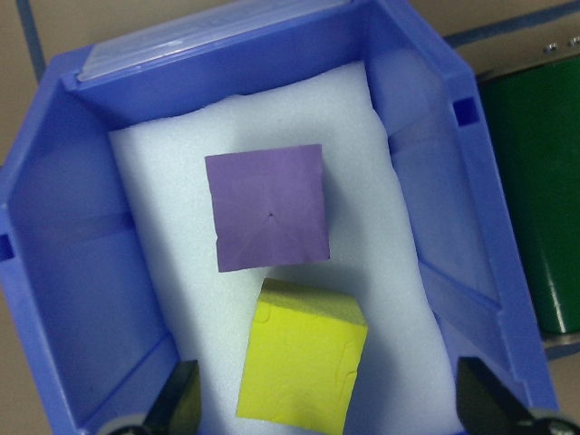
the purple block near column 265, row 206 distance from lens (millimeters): 208
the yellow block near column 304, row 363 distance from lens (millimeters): 213
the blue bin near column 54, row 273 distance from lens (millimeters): 186
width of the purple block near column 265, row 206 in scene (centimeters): 5.5
